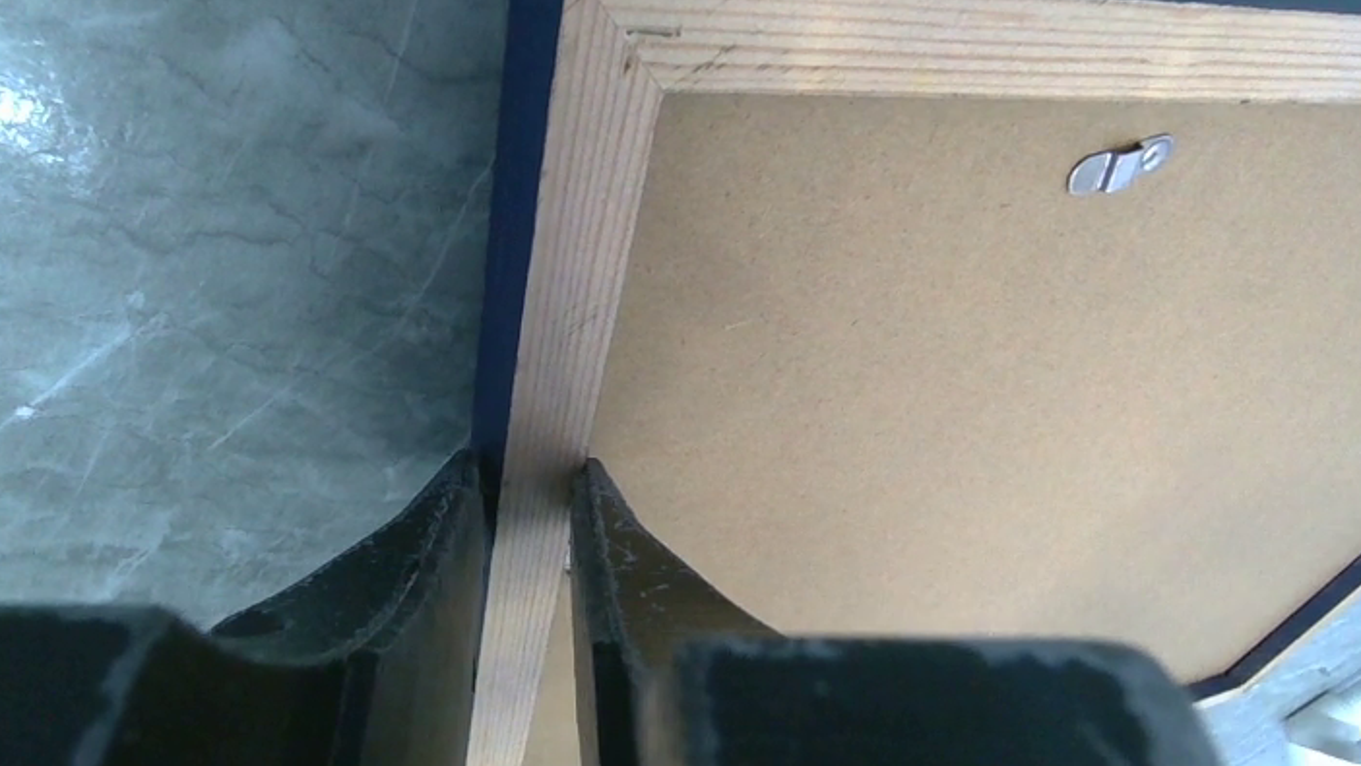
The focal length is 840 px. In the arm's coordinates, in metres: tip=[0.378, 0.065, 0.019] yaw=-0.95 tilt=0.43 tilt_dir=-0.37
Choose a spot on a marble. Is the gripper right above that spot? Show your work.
Marble: pixel (119, 111)
Going straight down, the gripper lands at: (531, 471)
Gap right in the image ≈ -0.049 m
Gap up in the image ≈ 0.068 m
Image right, in the arm's axes = (cos(yaw), sin(yaw)) = (cos(-0.95), sin(-0.95)) = (0.582, -0.813)
Image up, in the arm's axes = (-sin(yaw), cos(yaw)) = (0.813, 0.582)
Move = gap right * image right + gap up * image up = -0.049 * (0.582, -0.813) + 0.068 * (0.813, 0.582) = (0.027, 0.079) m
Goal = tip + move = (0.378, 0.065) + (0.027, 0.079) = (0.405, 0.144) m
Length of the move = sqrt(0.027^2 + 0.079^2) = 0.083 m
Lined up (within 0.02 m)? 0.083 >= 0.02, so no
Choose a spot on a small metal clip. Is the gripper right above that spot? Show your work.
Small metal clip: pixel (1107, 169)
Going straight down, the gripper lands at: (531, 471)
Gap right in the image ≈ 0.110 m
Gap up in the image ≈ 0.043 m
Image right, in the arm's axes = (cos(yaw), sin(yaw)) = (cos(-0.95), sin(-0.95)) = (0.582, -0.813)
Image up, in the arm's axes = (-sin(yaw), cos(yaw)) = (0.813, 0.582)
Move = gap right * image right + gap up * image up = 0.110 * (0.582, -0.813) + 0.043 * (0.813, 0.582) = (0.099, -0.064) m
Goal = tip + move = (0.378, 0.065) + (0.099, -0.064) = (0.477, 0.001) m
Length of the move = sqrt(0.099^2 + (-0.064)^2) = 0.118 m
Lined up (within 0.02 m)? 0.118 >= 0.02, so no
